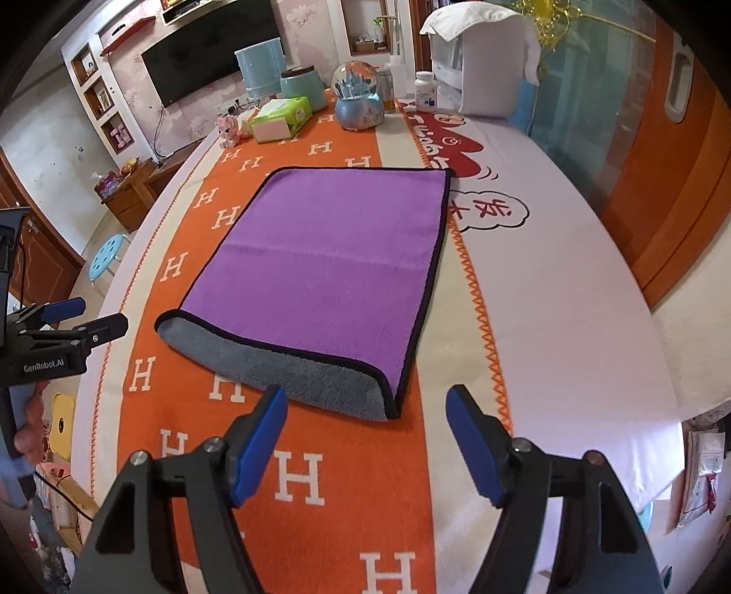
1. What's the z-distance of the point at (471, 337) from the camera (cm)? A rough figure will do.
24 centimetres
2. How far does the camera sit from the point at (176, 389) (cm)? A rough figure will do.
25 centimetres
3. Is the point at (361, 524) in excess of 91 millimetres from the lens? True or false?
true
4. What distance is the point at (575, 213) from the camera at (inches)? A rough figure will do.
12 inches
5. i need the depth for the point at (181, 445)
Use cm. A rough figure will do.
22 centimetres
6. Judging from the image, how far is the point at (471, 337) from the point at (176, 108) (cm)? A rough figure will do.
270 centimetres
